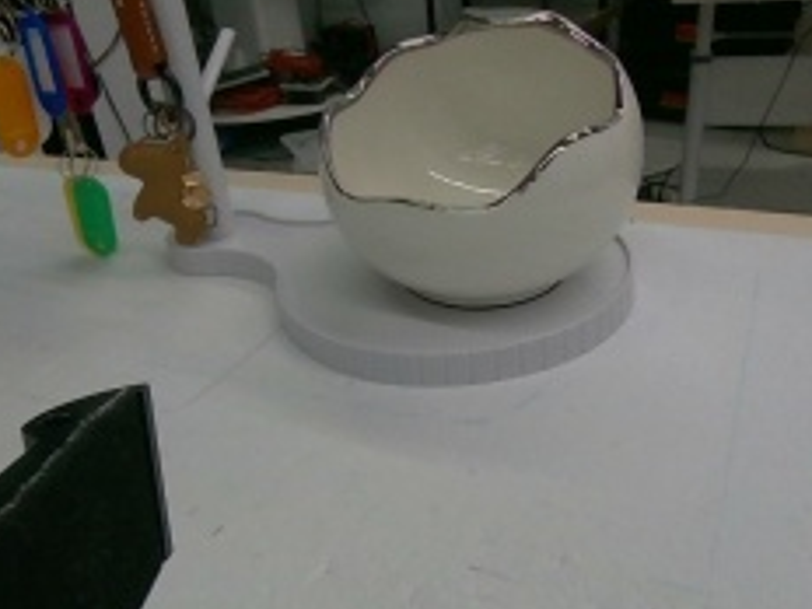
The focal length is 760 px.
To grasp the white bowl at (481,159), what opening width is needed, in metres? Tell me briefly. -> From the image, the width of the white bowl at (481,159) is estimated at 0.120m.
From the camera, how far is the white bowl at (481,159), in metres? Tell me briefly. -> The distance from the camera to the white bowl at (481,159) is 0.363m.
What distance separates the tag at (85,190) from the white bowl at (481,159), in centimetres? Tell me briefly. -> The distance from the tag at (85,190) to the white bowl at (481,159) is 21.9cm.
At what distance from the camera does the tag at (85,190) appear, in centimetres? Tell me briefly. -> Relative to the camera, the tag at (85,190) sits at a depth of 41.5cm.
